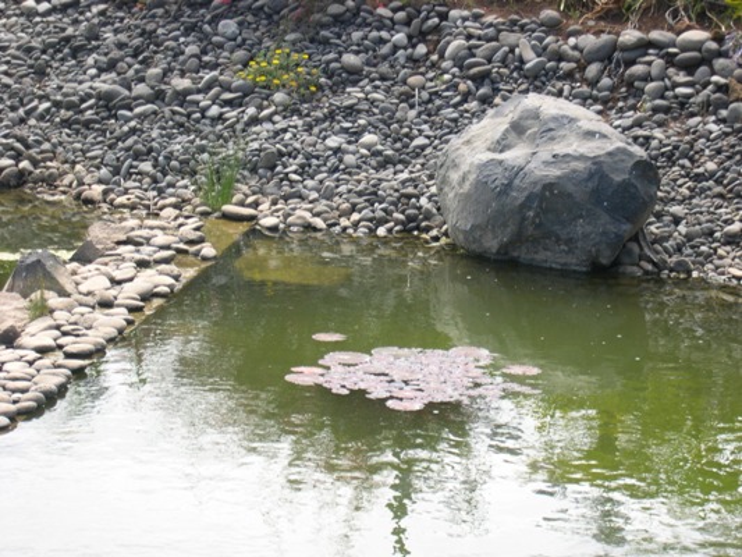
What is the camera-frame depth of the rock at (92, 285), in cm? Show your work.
Opposite edges: (77, 289), (109, 280)
Physical size across the line of sight ≈ 20.4 cm
Size in the image = sqrt((109 - 77)^2 + (289 - 280)^2) = 33 px
Focal length ≈ 1410 px
Depth = focal length * physical size / size in the image = 1410 * 20.4 / 33 = 871.6 cm
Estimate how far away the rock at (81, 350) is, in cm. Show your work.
Opposite edges: (62, 350), (96, 350)
Physical size across the line of sight ≈ 18.2 cm
Size in the image = 96 - 62 = 34 px
Depth = focal length * physical size / size in the image = 1410 * 18.2 / 34 = 754.8 cm
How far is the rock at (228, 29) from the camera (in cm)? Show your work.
Opposite edges: (216, 29), (240, 29)
Physical size across the line of sight ≈ 20.5 cm
Size in the image = 240 - 216 = 24 px
Depth = focal length * physical size / size in the image = 1410 * 20.5 / 24 = 1204.4 cm
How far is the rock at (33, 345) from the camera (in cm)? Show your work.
Opposite edges: (15, 345), (56, 345)
Physical size across the line of sight ≈ 22.6 cm
Size in the image = 56 - 15 = 41 px
Depth = focal length * physical size / size in the image = 1410 * 22.6 / 41 = 777.2 cm
